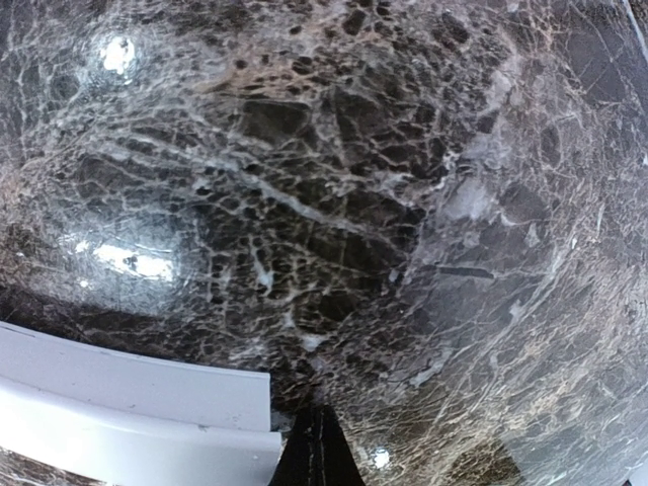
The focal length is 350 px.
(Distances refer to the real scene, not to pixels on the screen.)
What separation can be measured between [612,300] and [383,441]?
0.101 m

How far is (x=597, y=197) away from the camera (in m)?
0.080

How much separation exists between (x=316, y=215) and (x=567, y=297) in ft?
0.287

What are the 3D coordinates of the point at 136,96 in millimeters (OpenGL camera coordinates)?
(-36, 30, -59)

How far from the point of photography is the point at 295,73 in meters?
0.062

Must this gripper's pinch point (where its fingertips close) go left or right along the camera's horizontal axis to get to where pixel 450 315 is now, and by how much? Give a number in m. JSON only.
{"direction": "right", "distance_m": 0.036}

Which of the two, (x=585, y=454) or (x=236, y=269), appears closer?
(x=236, y=269)

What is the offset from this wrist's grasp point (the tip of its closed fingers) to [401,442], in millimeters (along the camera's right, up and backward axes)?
(30, -17, -11)

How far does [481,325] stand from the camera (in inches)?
3.53

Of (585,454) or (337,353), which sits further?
(585,454)

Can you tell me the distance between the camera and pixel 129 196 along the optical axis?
6.6 centimetres

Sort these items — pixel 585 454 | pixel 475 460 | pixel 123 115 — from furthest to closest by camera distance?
pixel 585 454, pixel 475 460, pixel 123 115

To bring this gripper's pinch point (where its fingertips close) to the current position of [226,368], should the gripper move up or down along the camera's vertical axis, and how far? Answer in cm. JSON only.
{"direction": "up", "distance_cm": 2.0}

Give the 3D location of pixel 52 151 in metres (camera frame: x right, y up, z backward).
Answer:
(-0.058, 0.021, -0.060)

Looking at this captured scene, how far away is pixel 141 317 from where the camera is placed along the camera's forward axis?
7.7 centimetres

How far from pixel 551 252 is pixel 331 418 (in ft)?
0.253

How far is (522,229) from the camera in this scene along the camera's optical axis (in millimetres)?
80

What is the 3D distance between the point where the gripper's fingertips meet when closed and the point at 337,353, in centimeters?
2.5

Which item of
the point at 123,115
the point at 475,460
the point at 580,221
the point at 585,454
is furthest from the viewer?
the point at 585,454

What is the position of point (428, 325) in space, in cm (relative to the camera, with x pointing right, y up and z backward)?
(3.0, -2.2, -8.7)

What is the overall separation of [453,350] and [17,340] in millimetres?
122

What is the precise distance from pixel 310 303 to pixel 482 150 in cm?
5.4

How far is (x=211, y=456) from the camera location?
0.199 ft

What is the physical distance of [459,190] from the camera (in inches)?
2.93

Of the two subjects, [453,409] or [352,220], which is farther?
[453,409]

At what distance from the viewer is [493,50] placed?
0.208 feet

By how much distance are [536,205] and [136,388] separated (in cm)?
11.0
